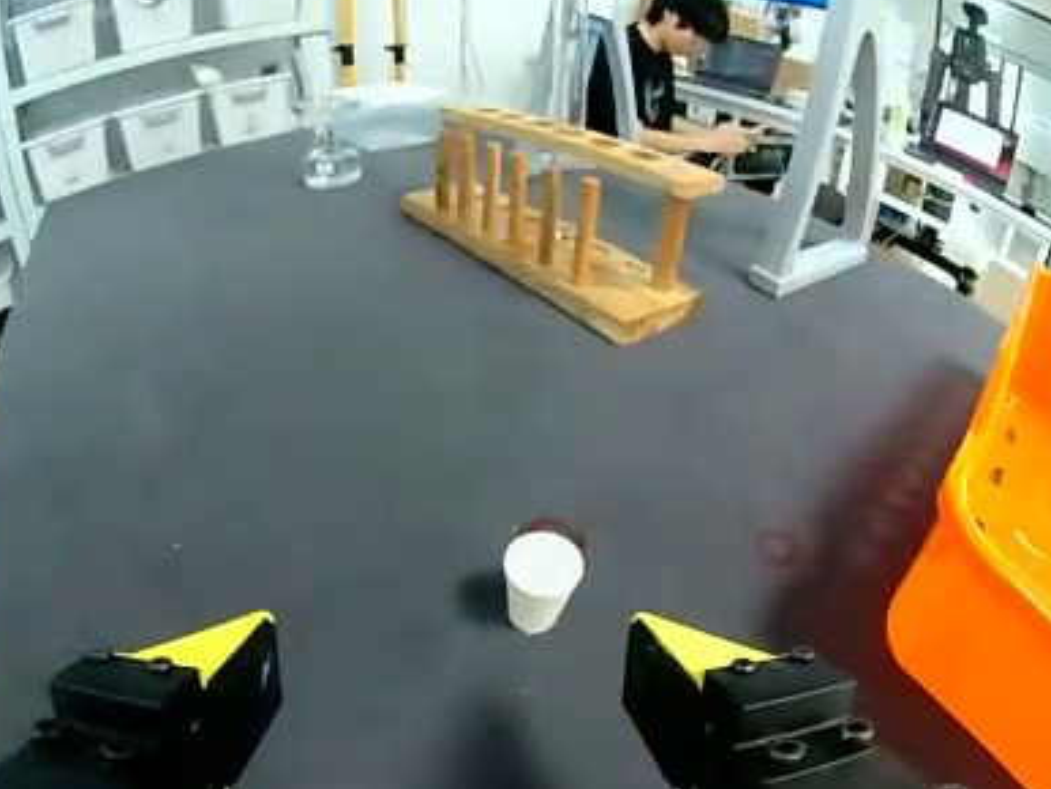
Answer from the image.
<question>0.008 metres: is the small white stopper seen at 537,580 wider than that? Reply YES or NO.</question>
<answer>YES</answer>
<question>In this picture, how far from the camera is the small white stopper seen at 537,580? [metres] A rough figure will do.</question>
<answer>From the lens, the small white stopper seen at 537,580 is about 0.15 metres away.</answer>
